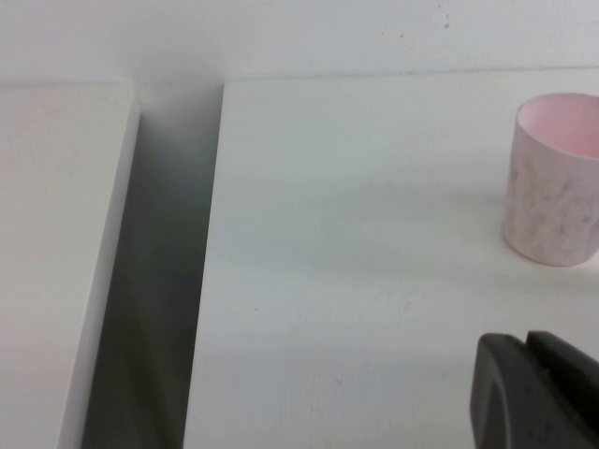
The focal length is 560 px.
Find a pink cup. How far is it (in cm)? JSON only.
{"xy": [554, 178], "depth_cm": 30.7}
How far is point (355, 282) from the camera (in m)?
0.345
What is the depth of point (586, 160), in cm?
29.1
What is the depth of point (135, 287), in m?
0.746
